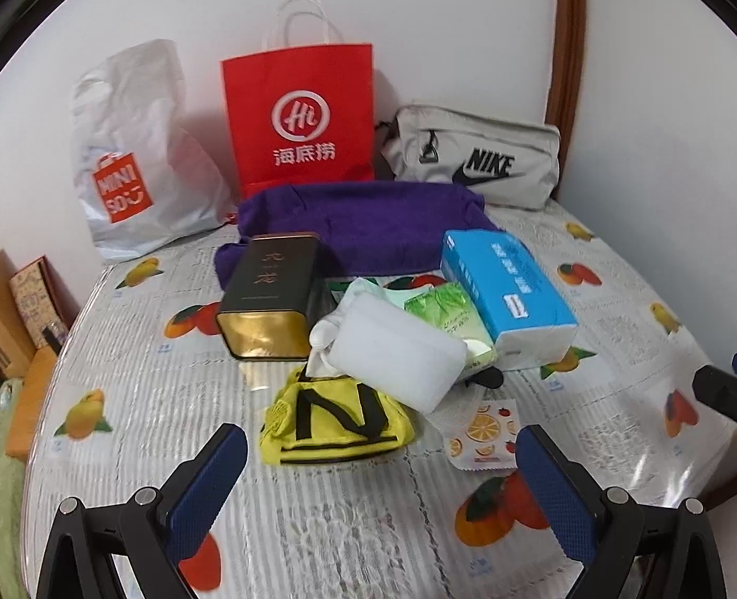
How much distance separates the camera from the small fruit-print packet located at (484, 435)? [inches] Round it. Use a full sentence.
The distance from the camera to the small fruit-print packet located at (484, 435) is 8 inches.
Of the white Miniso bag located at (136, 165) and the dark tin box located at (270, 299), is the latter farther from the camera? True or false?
false
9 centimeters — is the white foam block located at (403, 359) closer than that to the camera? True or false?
false
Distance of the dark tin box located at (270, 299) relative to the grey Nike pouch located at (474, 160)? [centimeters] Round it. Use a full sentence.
A straight line from the grey Nike pouch located at (474, 160) to the dark tin box located at (270, 299) would be 43 centimeters long.
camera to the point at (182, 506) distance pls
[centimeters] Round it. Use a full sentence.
The z-distance from the camera to the point at (182, 506) is 6 centimeters.
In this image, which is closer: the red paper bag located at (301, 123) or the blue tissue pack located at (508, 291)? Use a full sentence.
Between the red paper bag located at (301, 123) and the blue tissue pack located at (508, 291), the one that comes first in depth is the blue tissue pack.
